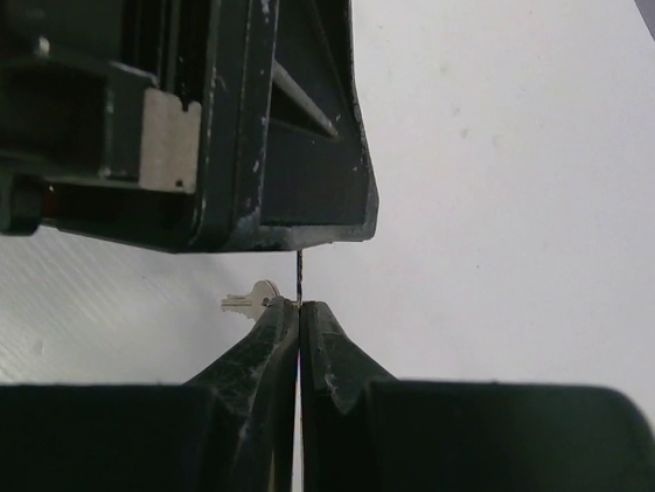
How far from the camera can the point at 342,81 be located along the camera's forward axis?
101 millimetres

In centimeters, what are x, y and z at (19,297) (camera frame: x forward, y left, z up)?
(19.7, 13.8, -2.3)

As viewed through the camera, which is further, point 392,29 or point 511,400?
point 392,29

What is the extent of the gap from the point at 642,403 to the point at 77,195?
0.484 m

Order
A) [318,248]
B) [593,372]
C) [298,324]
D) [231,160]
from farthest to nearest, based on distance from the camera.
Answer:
[593,372] > [318,248] > [298,324] > [231,160]

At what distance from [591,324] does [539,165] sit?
13.7 centimetres

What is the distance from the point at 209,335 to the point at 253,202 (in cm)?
19.1

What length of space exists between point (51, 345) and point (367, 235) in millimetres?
162

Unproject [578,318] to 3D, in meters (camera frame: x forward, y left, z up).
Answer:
(0.374, -0.201, -0.058)

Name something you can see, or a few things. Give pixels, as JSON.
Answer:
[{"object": "thin dark strip", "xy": [299, 277]}]

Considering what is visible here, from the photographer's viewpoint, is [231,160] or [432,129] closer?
[231,160]

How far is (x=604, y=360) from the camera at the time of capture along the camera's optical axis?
1.263ft

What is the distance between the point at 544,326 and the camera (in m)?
0.354

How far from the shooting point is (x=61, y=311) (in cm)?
20.4

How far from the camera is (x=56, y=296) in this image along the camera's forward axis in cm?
20.4

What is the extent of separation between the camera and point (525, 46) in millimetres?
365

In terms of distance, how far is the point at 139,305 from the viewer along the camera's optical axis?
22.1 cm

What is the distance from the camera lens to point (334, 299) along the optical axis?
271 mm
